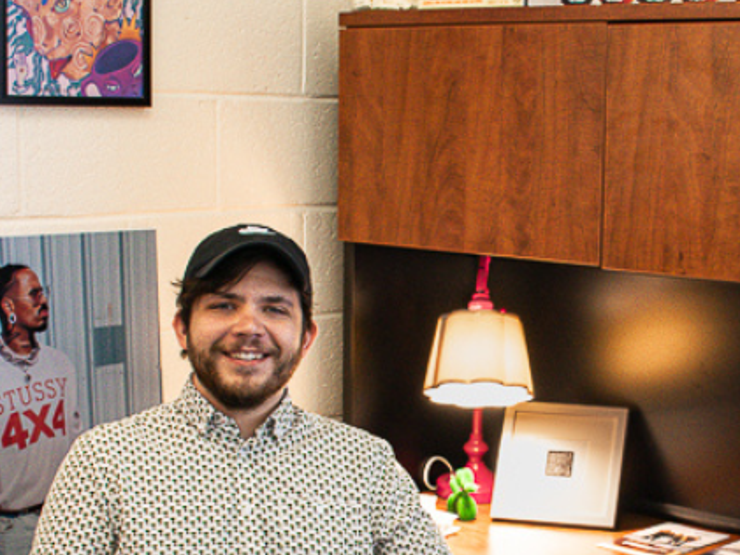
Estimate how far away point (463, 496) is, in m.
2.996
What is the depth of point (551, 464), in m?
2.965
